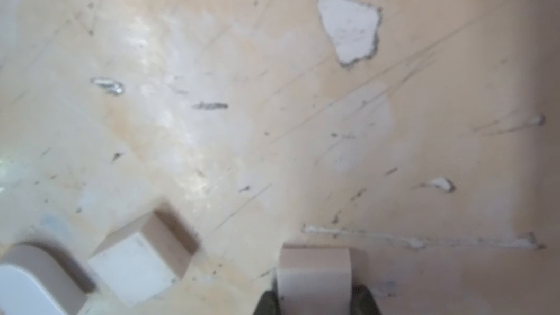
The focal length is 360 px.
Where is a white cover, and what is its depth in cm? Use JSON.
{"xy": [316, 278], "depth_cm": 8.7}
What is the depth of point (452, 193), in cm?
8.3
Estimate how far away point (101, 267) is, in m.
0.086
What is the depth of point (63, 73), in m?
0.076
